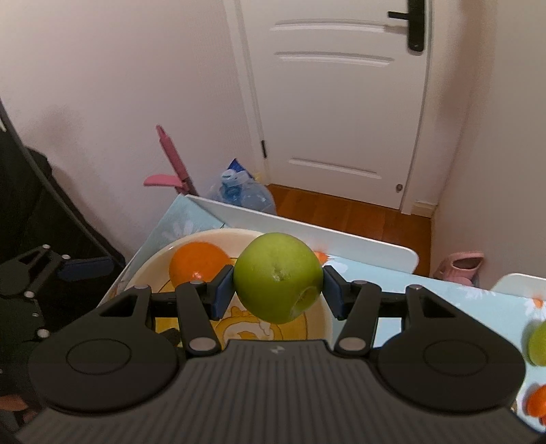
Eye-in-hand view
**Question:** If you set aside whichever of the orange at pixel (196,263) and the green apple is farther from the camera, is the green apple what remains?
**Answer:** Yes

**Question:** After exchanging the positions of the green apple and the orange at pixel (196,263), would the camera see the orange at pixel (196,263) as the more distant of the two?
**Answer:** No

**Question:** If this photo were printed on thin paper and viewed through the back against a light, would the orange at pixel (196,263) appear to the right or left of the green apple?
**Answer:** Right

**Question:** If a person described the orange at pixel (196,263) as being to the left of the green apple here, did they make an error?
**Answer:** No

